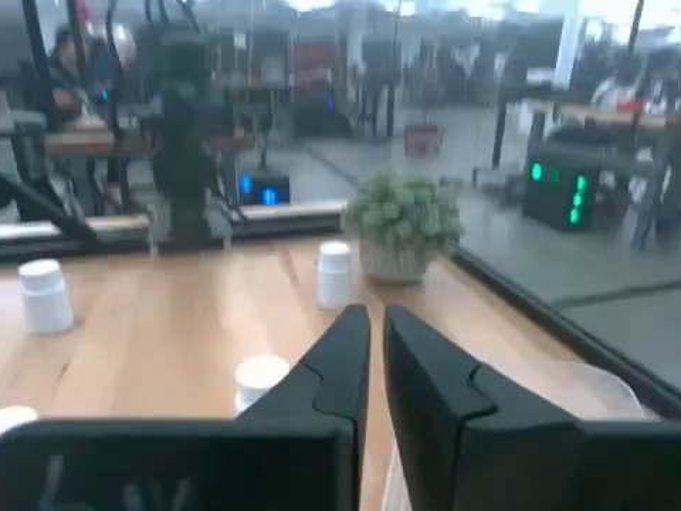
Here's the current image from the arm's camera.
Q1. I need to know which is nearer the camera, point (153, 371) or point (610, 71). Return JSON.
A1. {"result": "point (153, 371)"}

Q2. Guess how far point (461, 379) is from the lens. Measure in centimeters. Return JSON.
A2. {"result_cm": 7}

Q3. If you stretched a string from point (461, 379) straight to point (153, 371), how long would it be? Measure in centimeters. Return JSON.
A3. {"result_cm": 41}

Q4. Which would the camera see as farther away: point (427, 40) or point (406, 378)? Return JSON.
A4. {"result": "point (427, 40)"}

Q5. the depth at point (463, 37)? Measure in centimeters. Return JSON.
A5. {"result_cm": 384}

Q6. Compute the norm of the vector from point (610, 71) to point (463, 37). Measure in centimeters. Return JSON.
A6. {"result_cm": 116}

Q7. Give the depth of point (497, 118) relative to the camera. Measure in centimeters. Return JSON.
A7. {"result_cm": 394}

